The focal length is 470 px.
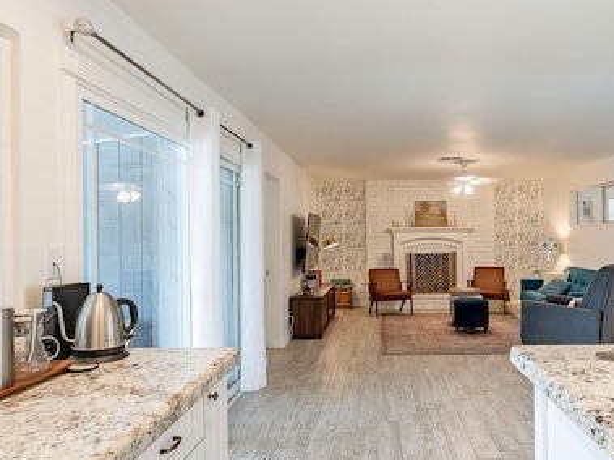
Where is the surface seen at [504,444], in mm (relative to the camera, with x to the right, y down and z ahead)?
(1235, 1343, 2706)

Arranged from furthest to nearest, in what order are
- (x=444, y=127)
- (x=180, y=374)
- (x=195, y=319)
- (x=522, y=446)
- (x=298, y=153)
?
(x=298, y=153) > (x=444, y=127) > (x=195, y=319) > (x=522, y=446) > (x=180, y=374)

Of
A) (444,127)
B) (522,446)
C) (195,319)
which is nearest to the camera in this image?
(522,446)

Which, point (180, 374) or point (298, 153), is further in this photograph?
point (298, 153)

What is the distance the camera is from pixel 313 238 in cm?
709

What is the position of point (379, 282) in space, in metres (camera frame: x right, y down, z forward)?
(1.29, 0.91, 7.93)

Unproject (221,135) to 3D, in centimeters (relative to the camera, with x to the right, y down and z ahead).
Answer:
(-60, -70, 369)

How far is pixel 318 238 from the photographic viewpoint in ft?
25.1

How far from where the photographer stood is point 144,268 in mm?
2798

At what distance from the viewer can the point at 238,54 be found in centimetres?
286

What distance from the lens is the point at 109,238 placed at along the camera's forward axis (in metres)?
2.43

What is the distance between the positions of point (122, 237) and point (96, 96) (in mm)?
694

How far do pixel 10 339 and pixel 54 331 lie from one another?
38 cm

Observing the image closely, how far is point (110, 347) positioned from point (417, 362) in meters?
3.69

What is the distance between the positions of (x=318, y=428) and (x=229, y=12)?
8.35ft

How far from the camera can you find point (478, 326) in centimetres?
596

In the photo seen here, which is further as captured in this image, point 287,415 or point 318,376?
point 318,376

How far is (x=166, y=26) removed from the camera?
256 centimetres

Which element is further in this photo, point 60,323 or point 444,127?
point 444,127

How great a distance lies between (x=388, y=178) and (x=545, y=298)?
141 inches

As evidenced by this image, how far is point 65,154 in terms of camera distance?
1.99 meters

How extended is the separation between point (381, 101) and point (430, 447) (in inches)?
98.1

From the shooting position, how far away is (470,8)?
2.14 m
